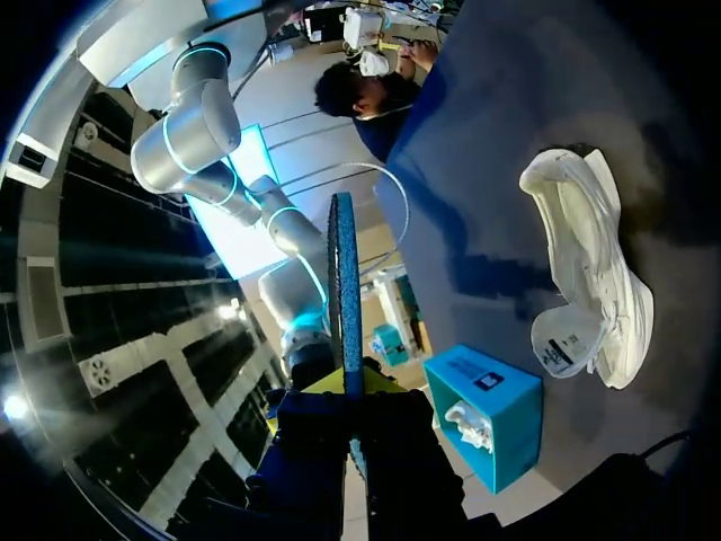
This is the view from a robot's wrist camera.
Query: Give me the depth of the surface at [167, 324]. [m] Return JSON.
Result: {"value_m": 3.75}
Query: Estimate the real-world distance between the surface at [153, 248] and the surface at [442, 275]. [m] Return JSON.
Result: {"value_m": 5.85}
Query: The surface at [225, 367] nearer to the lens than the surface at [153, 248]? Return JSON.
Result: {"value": false}
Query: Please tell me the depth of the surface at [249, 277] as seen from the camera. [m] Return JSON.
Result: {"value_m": 2.04}
